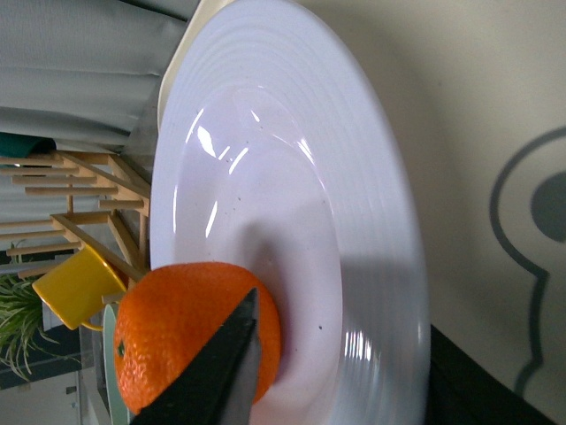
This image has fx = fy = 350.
To protect a centred gripper from the orange located at (179, 305), on which side should a bumper pad go, left or right? left
If you kept only the pixel columns with index below width / 2, would the orange located at (179, 305) still be visible? yes
